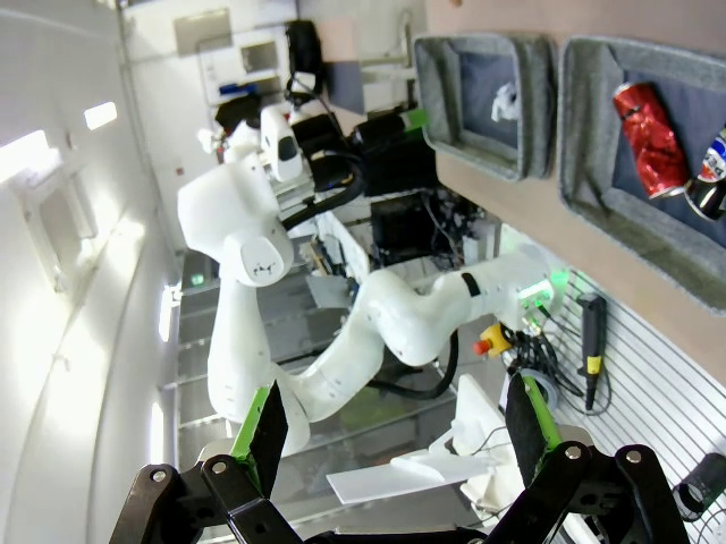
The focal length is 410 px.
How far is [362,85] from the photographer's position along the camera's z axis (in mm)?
1601

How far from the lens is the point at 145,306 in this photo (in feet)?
12.472

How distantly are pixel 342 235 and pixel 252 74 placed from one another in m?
4.294

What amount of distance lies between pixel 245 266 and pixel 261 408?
0.386m

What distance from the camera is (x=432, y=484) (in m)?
0.898

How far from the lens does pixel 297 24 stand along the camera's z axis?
190.4cm

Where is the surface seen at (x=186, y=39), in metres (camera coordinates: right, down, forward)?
(-2.413, -3.377, 4.713)

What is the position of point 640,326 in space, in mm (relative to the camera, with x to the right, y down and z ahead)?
(506, 80, 632)

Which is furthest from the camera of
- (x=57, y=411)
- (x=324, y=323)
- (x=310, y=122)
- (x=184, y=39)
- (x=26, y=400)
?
(x=184, y=39)

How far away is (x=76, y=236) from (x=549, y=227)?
3.071 meters

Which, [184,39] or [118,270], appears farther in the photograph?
[184,39]

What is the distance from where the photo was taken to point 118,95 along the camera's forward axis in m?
4.172

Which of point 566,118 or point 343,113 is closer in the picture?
point 566,118

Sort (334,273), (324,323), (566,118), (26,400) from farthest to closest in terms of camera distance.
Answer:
(324,323) → (334,273) → (26,400) → (566,118)

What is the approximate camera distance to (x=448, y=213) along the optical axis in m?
2.770

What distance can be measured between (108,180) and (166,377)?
2.019m

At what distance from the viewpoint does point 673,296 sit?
0.411 metres

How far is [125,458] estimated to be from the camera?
2.292 m

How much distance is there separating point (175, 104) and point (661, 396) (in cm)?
610.8

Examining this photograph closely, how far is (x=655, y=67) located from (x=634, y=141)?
0.310 feet

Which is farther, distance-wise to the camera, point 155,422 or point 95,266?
point 155,422

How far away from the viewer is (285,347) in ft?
12.827

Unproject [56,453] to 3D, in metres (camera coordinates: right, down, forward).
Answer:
(-1.517, 0.852, 1.542)
